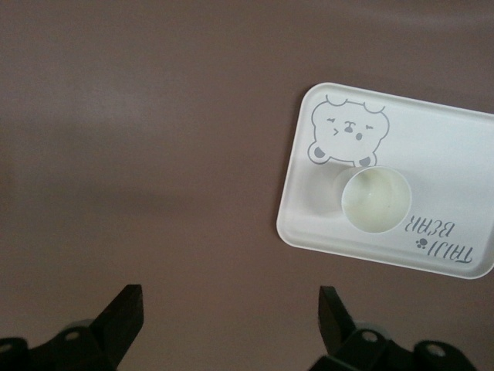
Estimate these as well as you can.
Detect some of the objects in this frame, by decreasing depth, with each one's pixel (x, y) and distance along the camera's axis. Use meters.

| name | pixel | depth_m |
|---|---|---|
| white cup | [374, 199] | 0.408 |
| white tray | [445, 154] | 0.395 |

